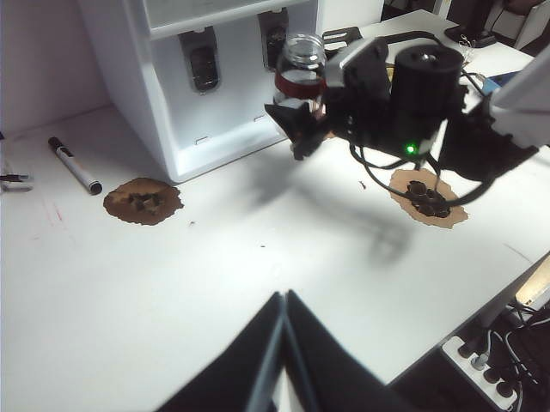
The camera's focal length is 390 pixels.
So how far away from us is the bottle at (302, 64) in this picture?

43.4 cm or so.

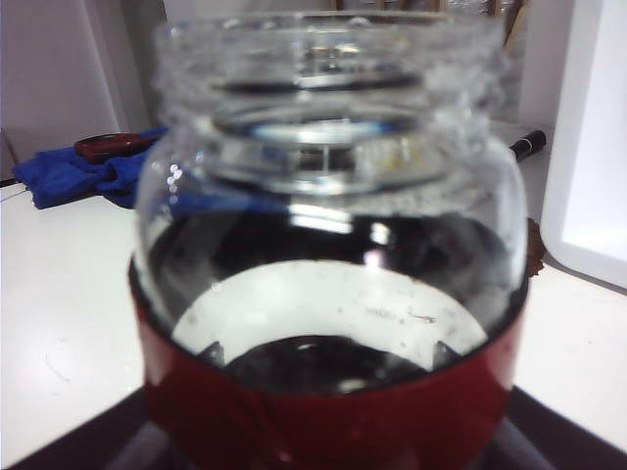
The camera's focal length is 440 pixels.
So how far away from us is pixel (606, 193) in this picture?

21.4 cm or so.

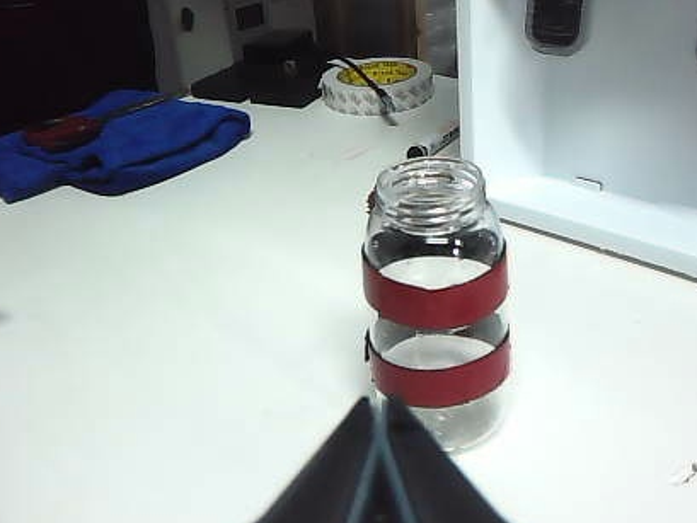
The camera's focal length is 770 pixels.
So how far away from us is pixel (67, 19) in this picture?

92.0 cm or so.

